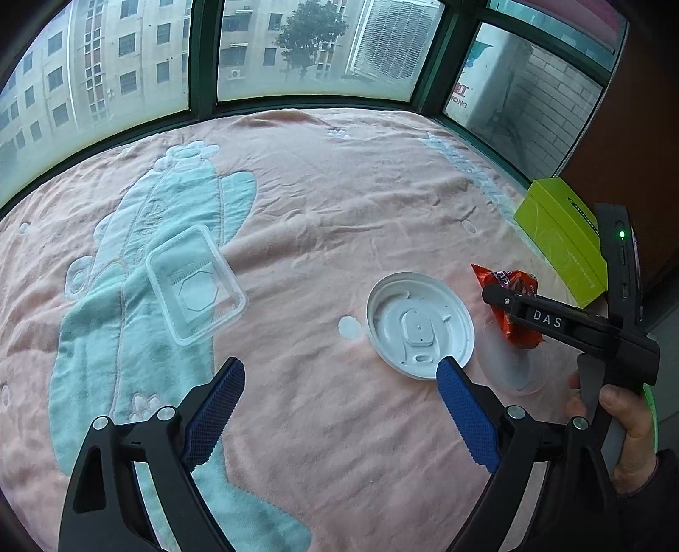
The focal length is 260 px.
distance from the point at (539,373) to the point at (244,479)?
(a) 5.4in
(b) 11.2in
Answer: (b) 11.2in
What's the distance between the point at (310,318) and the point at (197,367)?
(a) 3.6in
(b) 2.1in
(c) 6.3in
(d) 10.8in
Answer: (a) 3.6in
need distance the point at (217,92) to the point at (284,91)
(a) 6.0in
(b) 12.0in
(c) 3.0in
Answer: (a) 6.0in
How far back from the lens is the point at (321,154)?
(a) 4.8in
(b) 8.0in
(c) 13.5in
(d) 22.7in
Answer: (c) 13.5in
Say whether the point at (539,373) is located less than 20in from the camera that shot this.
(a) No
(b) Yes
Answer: (b) Yes
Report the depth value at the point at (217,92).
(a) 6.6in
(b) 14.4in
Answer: (b) 14.4in
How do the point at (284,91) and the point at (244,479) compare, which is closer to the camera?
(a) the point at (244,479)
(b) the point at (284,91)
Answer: (a) the point at (244,479)
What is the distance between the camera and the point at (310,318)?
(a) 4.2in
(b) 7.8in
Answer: (b) 7.8in
